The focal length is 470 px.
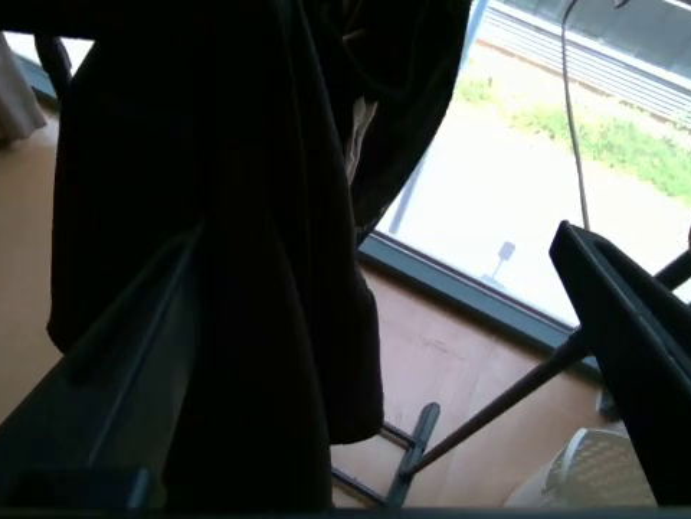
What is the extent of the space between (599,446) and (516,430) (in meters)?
0.236

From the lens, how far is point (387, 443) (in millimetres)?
1127

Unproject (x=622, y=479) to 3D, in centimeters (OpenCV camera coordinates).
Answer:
(61.7, 48.9, 102.5)

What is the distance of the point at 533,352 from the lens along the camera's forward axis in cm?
128.7

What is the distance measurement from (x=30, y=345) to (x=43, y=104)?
31.74 inches

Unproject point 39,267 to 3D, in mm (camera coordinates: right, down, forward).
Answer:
(-790, 20, 1208)

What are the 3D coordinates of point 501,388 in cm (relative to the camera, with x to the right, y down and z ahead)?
(41.3, 33.9, 122.9)

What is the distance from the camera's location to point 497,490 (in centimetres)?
110.8

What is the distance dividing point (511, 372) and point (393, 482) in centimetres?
43.2

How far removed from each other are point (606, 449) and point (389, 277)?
2.163 feet

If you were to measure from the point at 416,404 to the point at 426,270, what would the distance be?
365 millimetres

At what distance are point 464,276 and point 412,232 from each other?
0.194 m

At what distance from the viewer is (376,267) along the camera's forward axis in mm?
1333

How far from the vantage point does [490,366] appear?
49.37 inches

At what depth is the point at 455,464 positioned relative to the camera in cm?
112.4

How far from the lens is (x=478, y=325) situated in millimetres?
1305

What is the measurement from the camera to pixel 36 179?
1.331 metres

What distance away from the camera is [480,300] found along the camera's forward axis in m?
1.289
